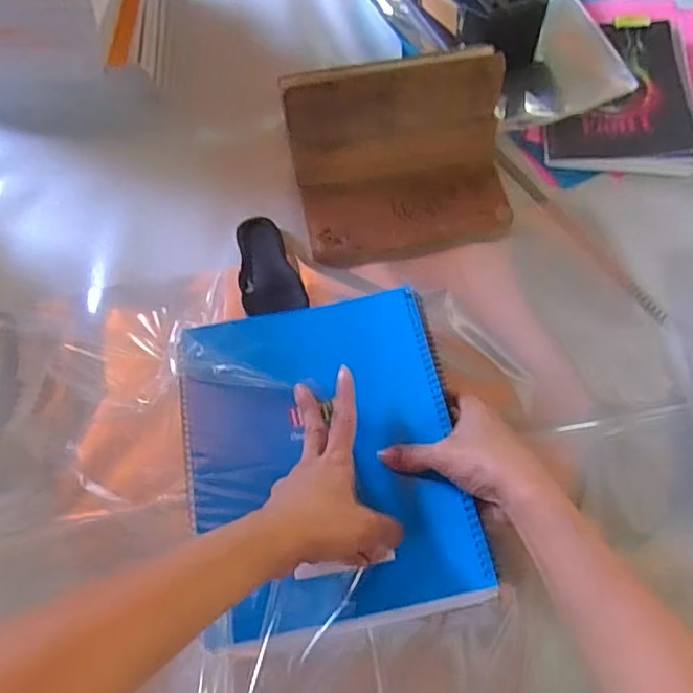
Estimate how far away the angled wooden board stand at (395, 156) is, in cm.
58.9
